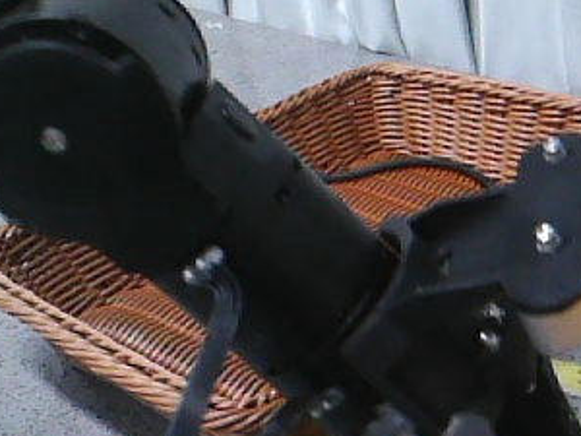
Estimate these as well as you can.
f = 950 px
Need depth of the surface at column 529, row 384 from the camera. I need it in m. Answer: 0.312 m, roughly.
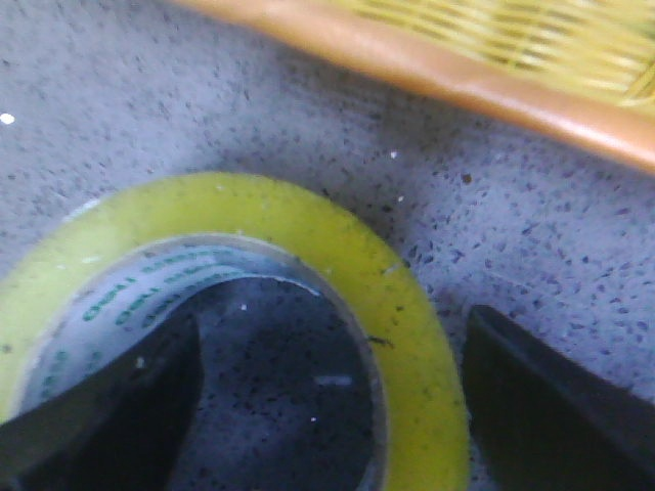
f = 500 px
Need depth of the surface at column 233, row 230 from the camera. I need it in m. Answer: 0.106 m, roughly.
